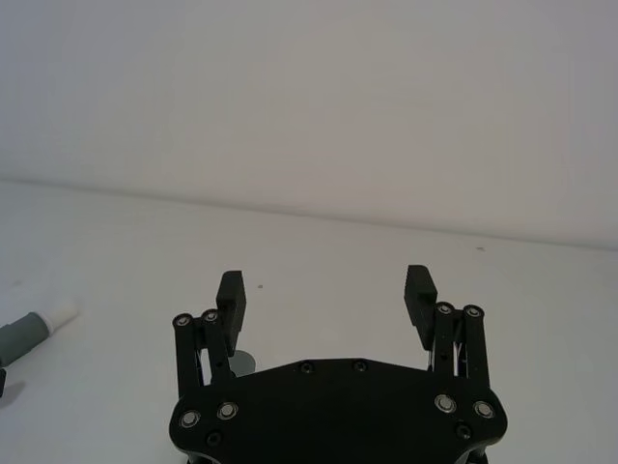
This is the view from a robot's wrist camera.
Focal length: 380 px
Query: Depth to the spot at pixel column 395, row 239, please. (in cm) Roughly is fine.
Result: Maybe 46 centimeters.
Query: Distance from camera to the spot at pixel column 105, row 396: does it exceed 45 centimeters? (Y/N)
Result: N
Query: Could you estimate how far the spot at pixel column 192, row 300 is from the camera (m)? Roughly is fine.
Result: Its depth is about 0.36 meters.
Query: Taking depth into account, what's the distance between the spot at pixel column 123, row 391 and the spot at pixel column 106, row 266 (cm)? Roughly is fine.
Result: Around 16 centimeters.
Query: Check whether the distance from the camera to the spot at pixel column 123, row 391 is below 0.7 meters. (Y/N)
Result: Y
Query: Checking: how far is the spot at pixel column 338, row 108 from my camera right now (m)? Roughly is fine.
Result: Roughly 0.43 meters.
